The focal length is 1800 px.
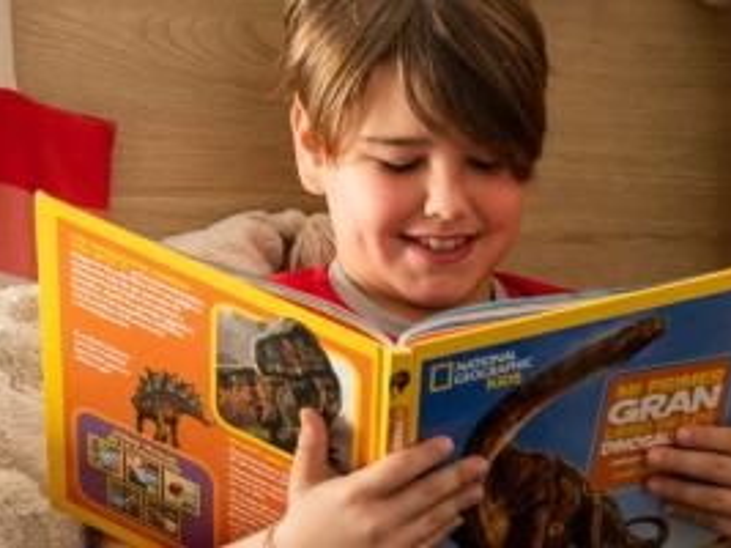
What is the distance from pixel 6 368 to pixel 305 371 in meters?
0.32

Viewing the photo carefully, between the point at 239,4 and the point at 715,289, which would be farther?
the point at 239,4

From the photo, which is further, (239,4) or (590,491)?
(239,4)

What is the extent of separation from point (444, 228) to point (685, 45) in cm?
60

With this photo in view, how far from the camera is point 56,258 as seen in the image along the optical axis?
1.00 metres

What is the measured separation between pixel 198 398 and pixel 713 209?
2.57ft

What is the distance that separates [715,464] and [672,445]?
0.03 m

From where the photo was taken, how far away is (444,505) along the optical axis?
93cm

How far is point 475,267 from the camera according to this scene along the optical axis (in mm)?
1129

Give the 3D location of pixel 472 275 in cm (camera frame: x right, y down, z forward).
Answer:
(7, 0, 113)

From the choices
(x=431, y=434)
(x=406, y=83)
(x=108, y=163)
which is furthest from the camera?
(x=108, y=163)

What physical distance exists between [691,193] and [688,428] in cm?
64

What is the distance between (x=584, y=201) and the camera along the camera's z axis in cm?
157

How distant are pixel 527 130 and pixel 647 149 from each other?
1.66 ft

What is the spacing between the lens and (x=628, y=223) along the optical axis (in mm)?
1597

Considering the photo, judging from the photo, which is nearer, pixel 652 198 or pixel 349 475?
pixel 349 475

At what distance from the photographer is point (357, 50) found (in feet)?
3.65

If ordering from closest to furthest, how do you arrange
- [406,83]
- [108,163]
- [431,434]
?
[431,434] → [406,83] → [108,163]

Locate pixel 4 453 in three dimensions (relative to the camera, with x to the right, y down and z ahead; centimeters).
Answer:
(-22, 11, 112)

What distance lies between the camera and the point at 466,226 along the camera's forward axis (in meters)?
1.10

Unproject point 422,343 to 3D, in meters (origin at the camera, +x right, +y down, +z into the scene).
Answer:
(0.03, 0.03, 0.87)

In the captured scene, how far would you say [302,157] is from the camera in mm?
1190

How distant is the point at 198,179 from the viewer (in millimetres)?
1443
